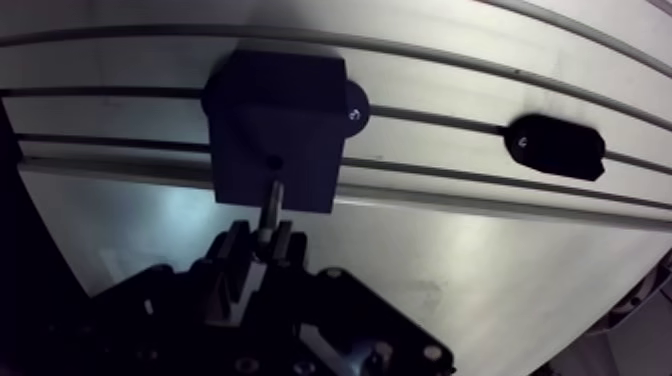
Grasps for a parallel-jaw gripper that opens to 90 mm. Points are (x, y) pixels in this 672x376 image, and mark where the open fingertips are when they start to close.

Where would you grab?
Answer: [[555, 179], [576, 104]]

